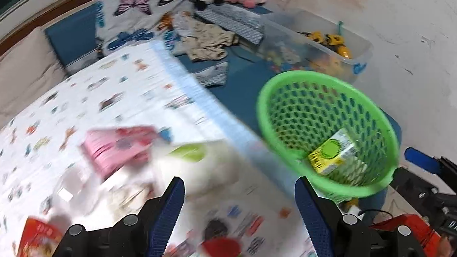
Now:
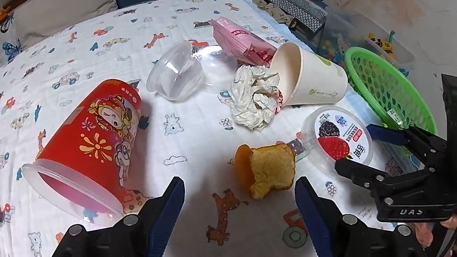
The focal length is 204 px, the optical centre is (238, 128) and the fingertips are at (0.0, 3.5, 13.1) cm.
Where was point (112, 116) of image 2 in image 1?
[38, 255]
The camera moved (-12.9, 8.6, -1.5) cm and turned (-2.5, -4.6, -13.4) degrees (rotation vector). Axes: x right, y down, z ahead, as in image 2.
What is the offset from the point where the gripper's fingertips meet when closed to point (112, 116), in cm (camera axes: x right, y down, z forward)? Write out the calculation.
In image 1: (38, 255)
Lens distortion: too large to triangulate
Depth ≈ 13.3 cm
Right of the camera ≈ -9.5 cm
Down from the camera ≈ -0.8 cm
From the fingertips = (right, down, depth) - fingertips = (-9.5, -0.8, 13.3) - (0.0, 3.5, 13.1) = (-9.5, -4.3, 0.2) cm
If I closed now, would that point be between the fingertips? no
